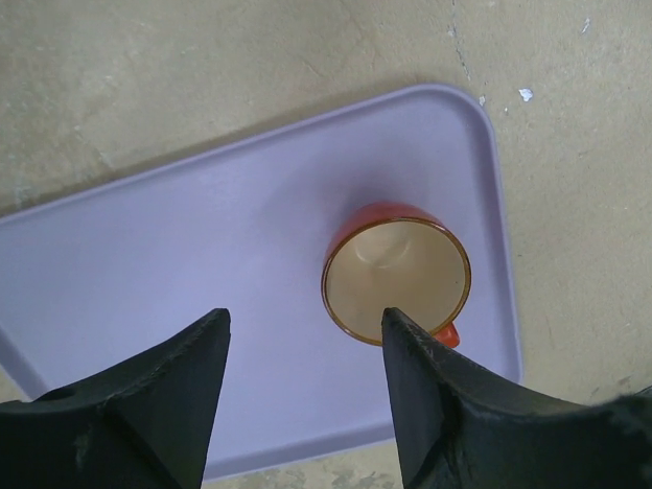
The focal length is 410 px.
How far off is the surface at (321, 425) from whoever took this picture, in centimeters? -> It's 28.7 cm away.
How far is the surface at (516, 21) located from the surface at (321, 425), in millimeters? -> I get 269 mm.
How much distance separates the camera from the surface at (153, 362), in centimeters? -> I'd say 9.2 cm.
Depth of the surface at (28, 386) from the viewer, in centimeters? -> I'd say 25.9 cm.
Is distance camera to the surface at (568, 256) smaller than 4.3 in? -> No.
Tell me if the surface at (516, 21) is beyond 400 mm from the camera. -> No.
